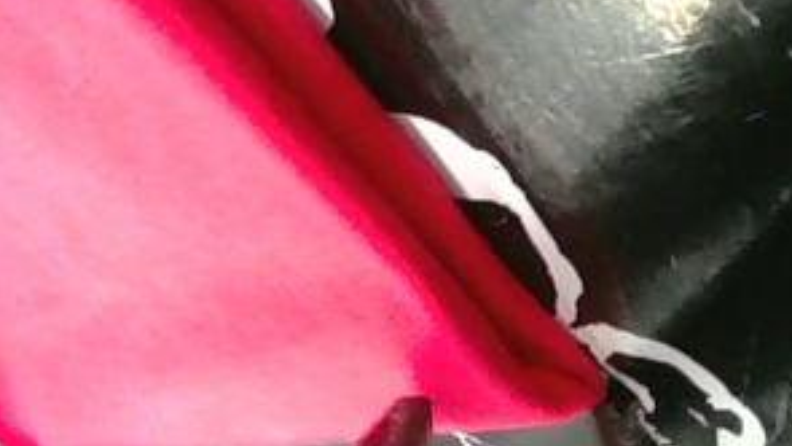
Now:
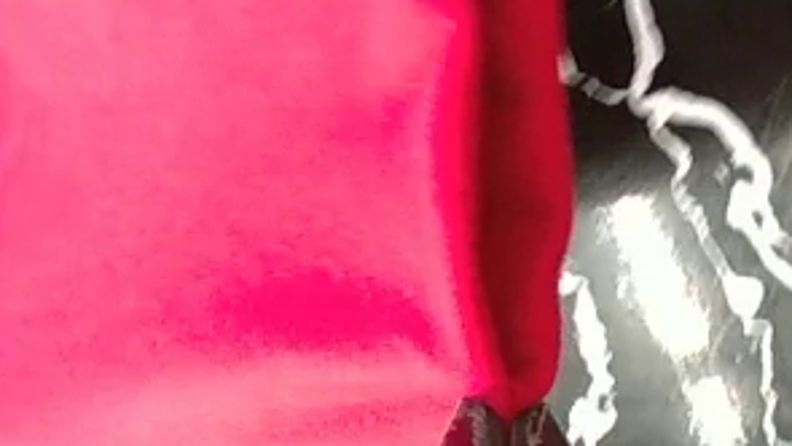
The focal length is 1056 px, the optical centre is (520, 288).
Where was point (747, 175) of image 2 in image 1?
[732, 424]
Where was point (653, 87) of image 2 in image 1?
[583, 318]
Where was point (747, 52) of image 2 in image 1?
[696, 293]
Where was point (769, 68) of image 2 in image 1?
[731, 313]
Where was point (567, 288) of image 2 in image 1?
out of view
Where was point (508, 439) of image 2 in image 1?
on the gripper
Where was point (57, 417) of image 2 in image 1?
out of view
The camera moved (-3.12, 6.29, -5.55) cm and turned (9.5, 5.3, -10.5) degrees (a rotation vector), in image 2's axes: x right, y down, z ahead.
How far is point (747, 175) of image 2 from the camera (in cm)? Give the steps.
Same point in image 1: (732, 424)
Lens distortion: small
Corrected for the turn = (732, 424) rotated by (-9.5, -5.3, 10.5) degrees = (593, 633)
Parallax in y = 633 − 175 = 458 px
Pixels from centre = 633 − 288 = 345 px
Depth = (focal length × move down − pixels from centre × move ahead) / parallax = (1056 × 6.29 − 345 × (-5.55)) / 458 = (6642.24 − (-1914.75)) / 458 = 8556.99 / 458 = 18.7 cm
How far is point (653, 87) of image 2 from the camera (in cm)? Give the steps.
Same point in image 1: (583, 318)
Lens distortion: small
Corrected for the turn = (583, 318) rotated by (-9.5, -5.3, 10.5) degrees = (463, 497)
Parallax in y = 497 − 87 = 410 px
Pixels from centre = 497 − 288 = 209 px
Depth = (focal length × move down − pixels from centre × move ahead) / parallax = (1056 × 6.29 − 209 × (-5.55)) / 410 = (6642.24 − (-1159.95)) / 410 = 7802.19 / 410 = 19.0 cm
